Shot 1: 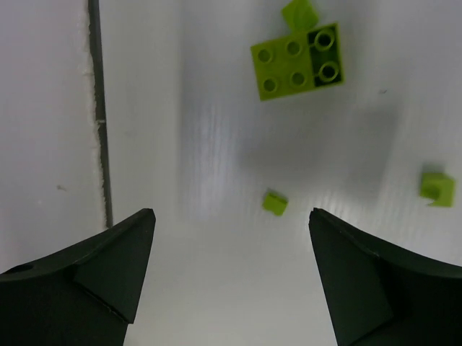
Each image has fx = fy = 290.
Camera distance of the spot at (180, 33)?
7.3 inches

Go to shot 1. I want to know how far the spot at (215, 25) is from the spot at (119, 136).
4.4 inches

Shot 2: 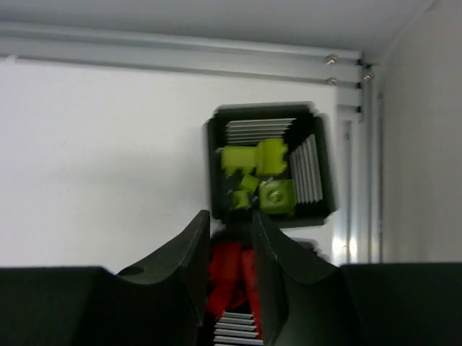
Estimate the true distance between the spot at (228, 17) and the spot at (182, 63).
2.7 inches

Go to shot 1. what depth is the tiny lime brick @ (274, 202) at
7.6 inches

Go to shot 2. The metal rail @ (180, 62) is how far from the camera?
12.3 inches

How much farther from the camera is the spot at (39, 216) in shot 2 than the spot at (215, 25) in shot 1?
4.1 inches

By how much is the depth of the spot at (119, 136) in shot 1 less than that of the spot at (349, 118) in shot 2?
4.0 inches

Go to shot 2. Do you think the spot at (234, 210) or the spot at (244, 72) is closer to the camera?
The spot at (234, 210)

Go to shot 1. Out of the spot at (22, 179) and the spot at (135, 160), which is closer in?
The spot at (135, 160)

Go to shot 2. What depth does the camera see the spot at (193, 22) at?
12.3 inches

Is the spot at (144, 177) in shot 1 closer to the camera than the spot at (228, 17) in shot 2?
Yes

